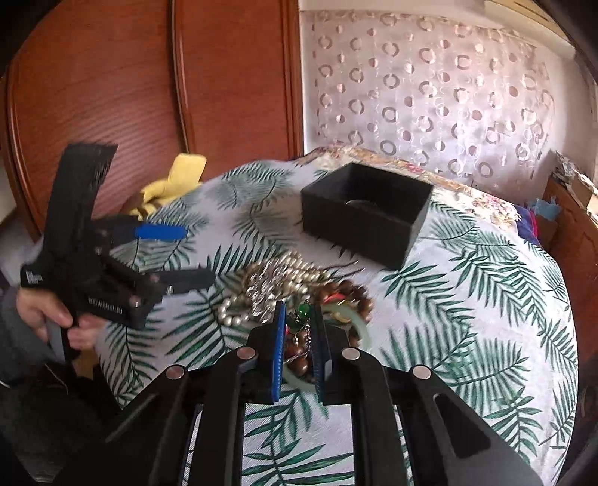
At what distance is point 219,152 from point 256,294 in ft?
3.202

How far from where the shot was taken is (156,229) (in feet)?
0.681

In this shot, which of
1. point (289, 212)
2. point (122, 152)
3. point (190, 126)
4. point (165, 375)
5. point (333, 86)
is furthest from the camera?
point (333, 86)

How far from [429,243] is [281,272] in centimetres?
18.6

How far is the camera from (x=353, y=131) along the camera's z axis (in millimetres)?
1950

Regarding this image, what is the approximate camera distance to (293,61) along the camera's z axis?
1.021 meters

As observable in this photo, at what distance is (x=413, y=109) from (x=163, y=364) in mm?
2177

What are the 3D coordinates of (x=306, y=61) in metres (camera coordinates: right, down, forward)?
(0.087, -1.899, 1.702)

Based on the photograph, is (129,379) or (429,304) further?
(429,304)

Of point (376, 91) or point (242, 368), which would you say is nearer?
point (242, 368)

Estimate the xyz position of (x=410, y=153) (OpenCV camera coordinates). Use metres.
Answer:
(1.011, -0.890, 1.753)

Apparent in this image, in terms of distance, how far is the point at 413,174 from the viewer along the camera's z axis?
116.3 centimetres

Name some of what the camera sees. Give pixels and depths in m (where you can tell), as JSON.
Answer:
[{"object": "wooden headboard", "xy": [150, 94], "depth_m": 0.576}, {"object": "green pendant", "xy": [302, 313]}, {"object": "bangle", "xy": [357, 325]}, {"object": "pearls", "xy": [234, 312], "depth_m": 0.197}]

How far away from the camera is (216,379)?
0.203 feet

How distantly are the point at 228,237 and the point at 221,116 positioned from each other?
88.1 cm

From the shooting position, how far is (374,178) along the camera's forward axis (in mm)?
303

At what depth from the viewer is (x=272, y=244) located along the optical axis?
0.269 meters

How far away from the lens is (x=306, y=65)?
1741 mm
